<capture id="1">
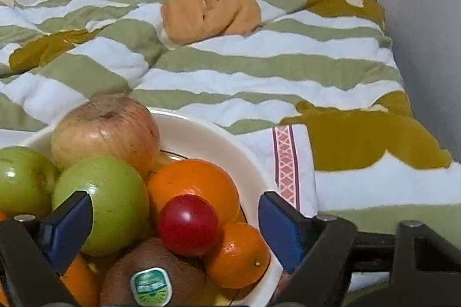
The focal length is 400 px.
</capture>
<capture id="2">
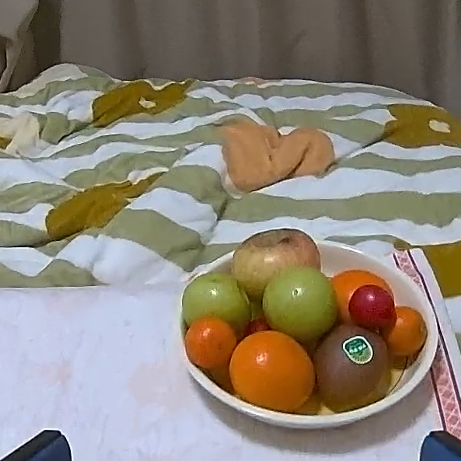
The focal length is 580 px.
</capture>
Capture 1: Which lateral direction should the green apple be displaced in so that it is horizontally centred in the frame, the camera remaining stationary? right
